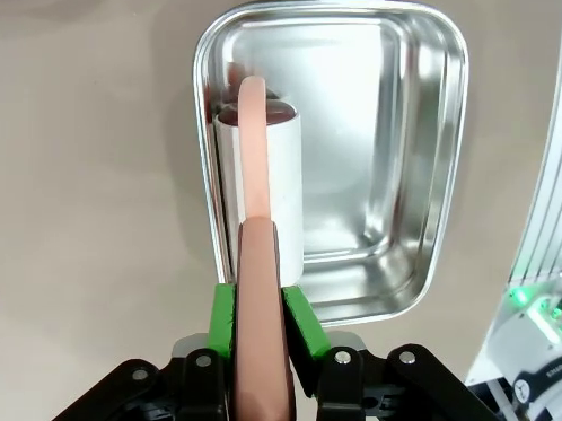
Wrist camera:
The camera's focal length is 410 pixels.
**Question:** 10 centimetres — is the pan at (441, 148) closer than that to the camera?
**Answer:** no

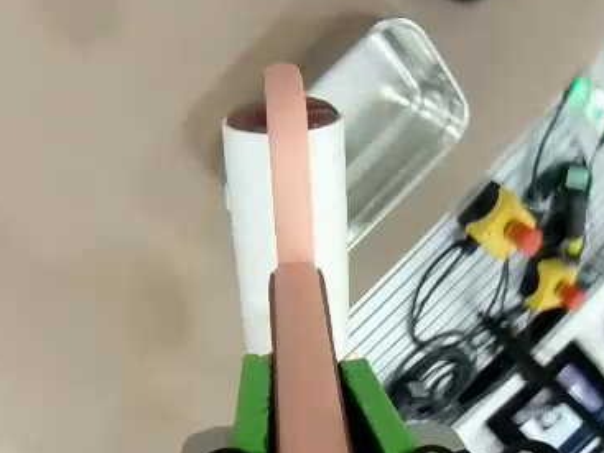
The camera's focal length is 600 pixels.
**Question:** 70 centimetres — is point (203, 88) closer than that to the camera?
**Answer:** yes

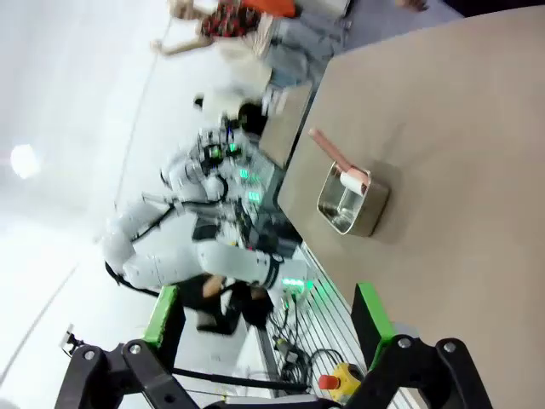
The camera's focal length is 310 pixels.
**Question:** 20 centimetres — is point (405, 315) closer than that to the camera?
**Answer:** no

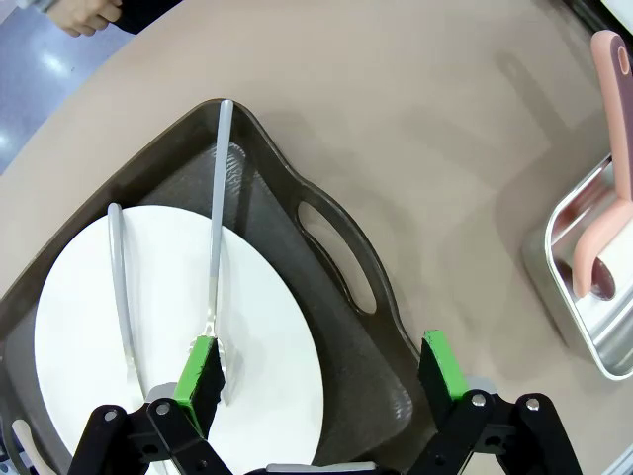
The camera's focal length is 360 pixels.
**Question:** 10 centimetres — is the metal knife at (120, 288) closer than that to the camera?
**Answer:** no

